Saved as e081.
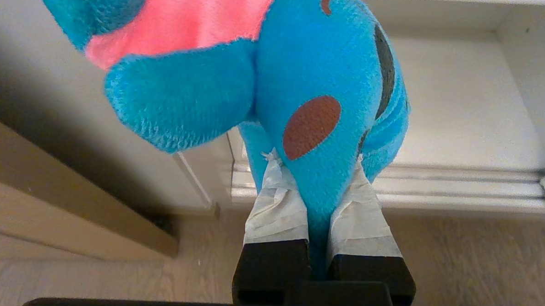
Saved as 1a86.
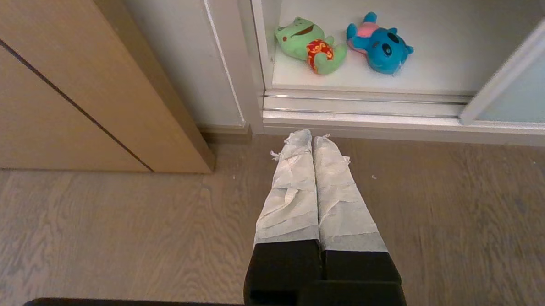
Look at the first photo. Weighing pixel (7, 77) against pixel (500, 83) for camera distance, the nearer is pixel (7, 77).
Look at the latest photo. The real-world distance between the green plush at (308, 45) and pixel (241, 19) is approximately 31 centimeters.
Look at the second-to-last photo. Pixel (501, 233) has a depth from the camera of 72 centimeters.
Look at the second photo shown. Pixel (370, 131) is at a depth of 77 centimeters.
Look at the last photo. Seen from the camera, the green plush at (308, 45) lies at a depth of 75 centimeters.
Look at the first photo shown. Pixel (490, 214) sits 73 centimeters from the camera.
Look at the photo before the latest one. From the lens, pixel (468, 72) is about 86 centimeters away.
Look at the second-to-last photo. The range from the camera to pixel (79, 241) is 47 centimeters.
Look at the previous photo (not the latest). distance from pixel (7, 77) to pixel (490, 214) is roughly 95 centimeters
